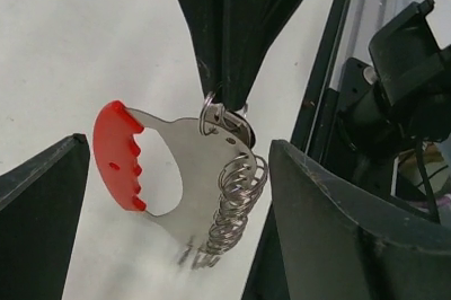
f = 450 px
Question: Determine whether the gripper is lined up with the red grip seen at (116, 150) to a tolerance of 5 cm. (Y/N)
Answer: N

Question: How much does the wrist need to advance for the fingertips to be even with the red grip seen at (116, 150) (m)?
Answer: ~0.046 m

